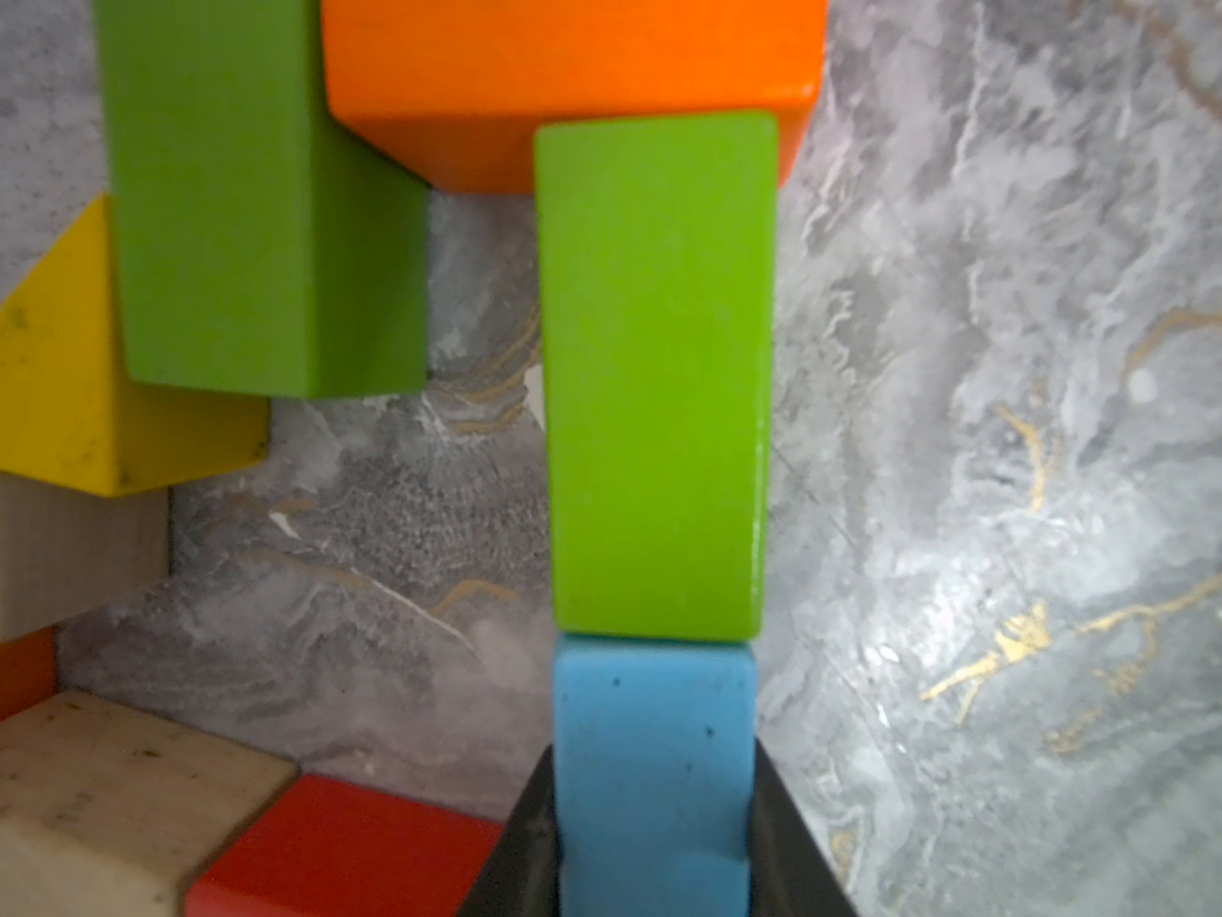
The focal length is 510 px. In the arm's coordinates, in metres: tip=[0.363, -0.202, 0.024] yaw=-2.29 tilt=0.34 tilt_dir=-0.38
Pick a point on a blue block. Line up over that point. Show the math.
Blue block: at (649, 716)
Where the gripper would land: (652, 759)
Offset right in the image ≈ 0.002 m
Offset up in the image ≈ 0.022 m
Image right, in the arm's axes = (cos(yaw), sin(yaw)) = (cos(-2.29), sin(-2.29)) = (-0.659, -0.752)
Image up, in the arm's axes = (-sin(yaw), cos(yaw)) = (0.752, -0.659)
Move = offset right * image right + offset up * image up = 0.002 * (-0.659, -0.752) + 0.022 * (0.752, -0.659) = (0.015, -0.016) m
Target = tip + move = (0.363, -0.202) + (0.015, -0.016) = (0.378, -0.218) m
Distance to move = sqrt(0.015^2 + (-0.016)^2) = 0.022 m
Lined up before moving (within 0.02 m)? 0.022 >= 0.02, so no
